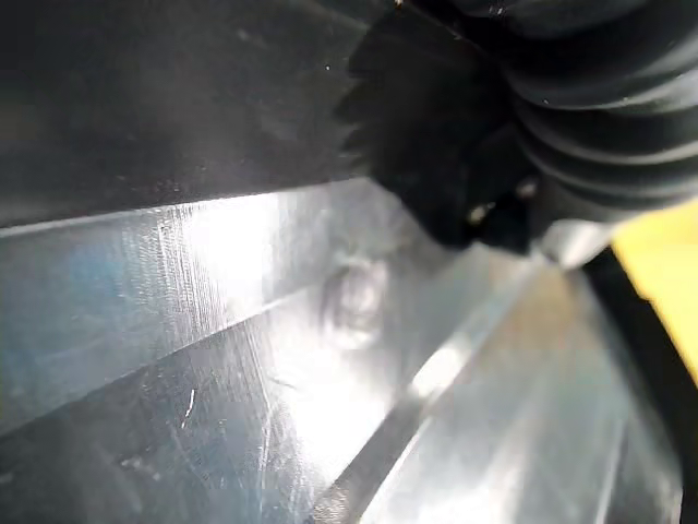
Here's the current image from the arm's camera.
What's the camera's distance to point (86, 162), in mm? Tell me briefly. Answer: The distance from the camera to point (86, 162) is 43 mm.
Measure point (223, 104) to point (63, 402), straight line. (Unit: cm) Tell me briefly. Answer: The distance from point (223, 104) to point (63, 402) is 4 cm.
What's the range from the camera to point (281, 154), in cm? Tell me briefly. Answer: In this image, the depth of point (281, 154) is roughly 6 cm.
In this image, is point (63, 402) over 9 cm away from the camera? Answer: No
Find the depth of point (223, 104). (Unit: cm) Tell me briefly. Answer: The camera is separated from point (223, 104) by 5 cm.
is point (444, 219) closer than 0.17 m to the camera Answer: Yes
